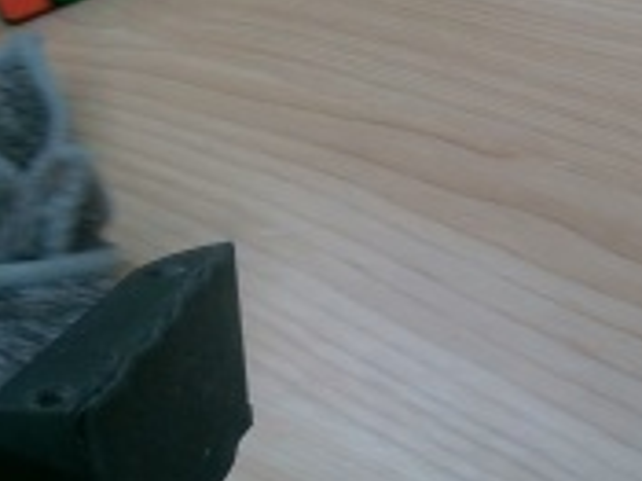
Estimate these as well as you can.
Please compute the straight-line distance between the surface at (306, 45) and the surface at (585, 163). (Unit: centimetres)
10.3 centimetres
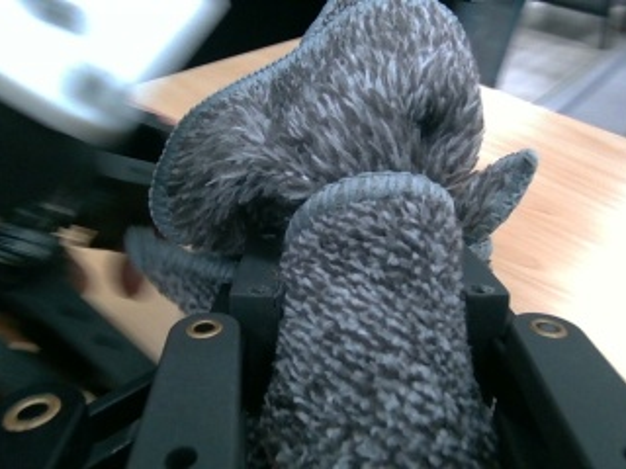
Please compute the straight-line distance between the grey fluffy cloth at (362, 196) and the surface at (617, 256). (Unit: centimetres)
29.9 centimetres
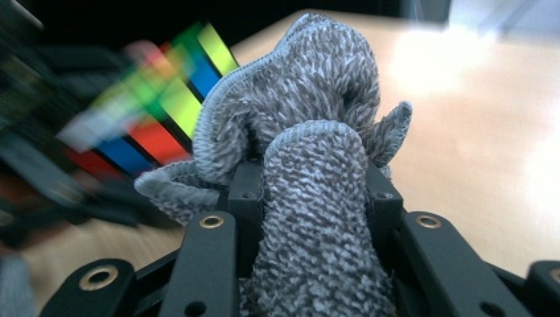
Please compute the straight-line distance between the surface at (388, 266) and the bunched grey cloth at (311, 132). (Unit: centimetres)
4.2 centimetres
